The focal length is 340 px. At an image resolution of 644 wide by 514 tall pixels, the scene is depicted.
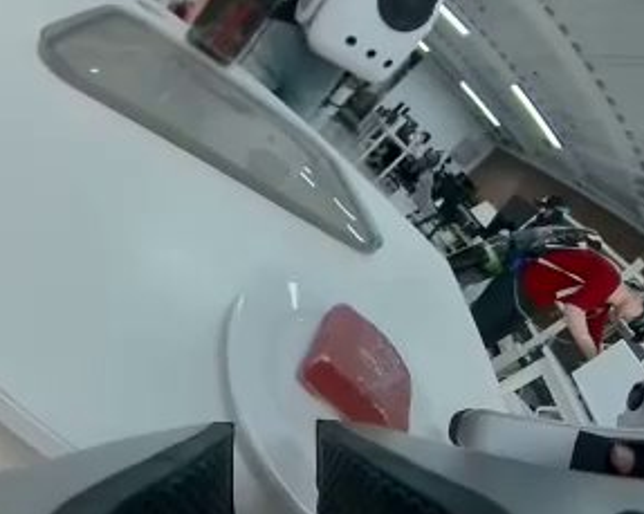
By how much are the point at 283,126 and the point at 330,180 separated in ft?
0.346

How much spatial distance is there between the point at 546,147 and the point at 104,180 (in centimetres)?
541.4

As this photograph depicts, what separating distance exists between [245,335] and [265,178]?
0.544ft

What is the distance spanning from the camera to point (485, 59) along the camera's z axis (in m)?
3.878

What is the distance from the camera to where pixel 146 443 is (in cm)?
8.2

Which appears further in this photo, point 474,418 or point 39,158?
point 474,418

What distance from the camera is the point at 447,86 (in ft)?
13.220

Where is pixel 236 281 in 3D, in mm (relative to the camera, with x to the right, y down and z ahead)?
(-44, 13, 172)

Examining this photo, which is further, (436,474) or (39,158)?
(39,158)

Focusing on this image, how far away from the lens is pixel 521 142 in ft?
14.038

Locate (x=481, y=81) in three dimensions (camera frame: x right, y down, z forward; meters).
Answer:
(2.103, -2.245, 3.971)

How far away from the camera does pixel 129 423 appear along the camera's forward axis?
3.52 inches

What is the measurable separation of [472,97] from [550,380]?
402.5 centimetres

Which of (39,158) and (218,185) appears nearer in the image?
(39,158)

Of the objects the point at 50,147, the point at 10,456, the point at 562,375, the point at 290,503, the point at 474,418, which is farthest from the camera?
the point at 562,375

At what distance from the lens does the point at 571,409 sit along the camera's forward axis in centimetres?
98.7

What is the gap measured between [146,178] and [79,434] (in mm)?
137

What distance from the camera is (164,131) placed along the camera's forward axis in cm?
20.8

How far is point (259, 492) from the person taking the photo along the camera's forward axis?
104 mm

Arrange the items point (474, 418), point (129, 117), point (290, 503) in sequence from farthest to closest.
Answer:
point (129, 117) → point (474, 418) → point (290, 503)

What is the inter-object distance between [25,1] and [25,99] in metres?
0.174

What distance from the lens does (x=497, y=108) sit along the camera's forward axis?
13.400ft

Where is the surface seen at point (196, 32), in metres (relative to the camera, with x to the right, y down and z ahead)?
(-0.171, -0.318, 0.405)
